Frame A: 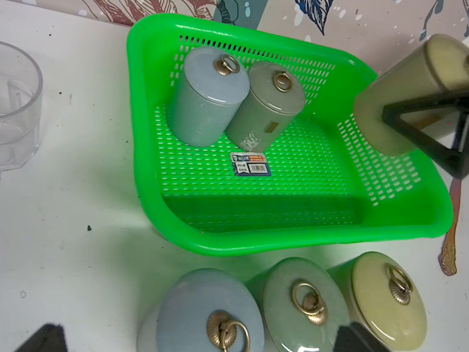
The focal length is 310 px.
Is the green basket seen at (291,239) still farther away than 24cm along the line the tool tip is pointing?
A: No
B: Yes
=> A: No
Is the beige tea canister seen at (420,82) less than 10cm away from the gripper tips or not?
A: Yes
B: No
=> B: No
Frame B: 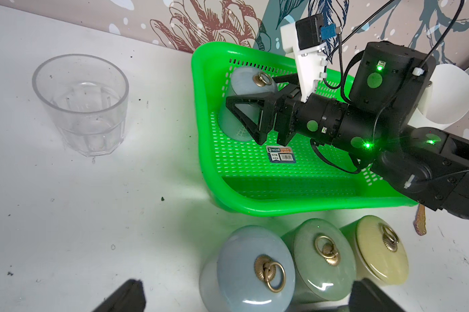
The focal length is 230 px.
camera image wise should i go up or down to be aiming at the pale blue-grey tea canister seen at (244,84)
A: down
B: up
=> B: up
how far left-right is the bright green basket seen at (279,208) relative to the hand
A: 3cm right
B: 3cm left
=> A: 3cm right
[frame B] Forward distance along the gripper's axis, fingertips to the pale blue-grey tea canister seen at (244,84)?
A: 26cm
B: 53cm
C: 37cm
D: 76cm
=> A: 26cm
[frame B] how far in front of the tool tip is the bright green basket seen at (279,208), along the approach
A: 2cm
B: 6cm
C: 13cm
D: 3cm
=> C: 13cm
